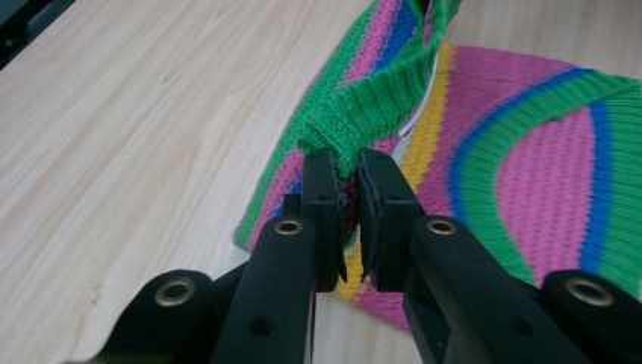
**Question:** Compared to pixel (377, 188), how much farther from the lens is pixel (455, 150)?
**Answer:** about 8.9 cm

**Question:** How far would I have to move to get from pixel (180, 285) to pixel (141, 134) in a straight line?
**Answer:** about 20.3 cm

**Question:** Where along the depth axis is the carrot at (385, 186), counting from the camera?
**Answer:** I don't see any carrot in this image.

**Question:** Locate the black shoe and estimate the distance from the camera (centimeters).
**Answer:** I don't see the black shoe anywhere in the frame.

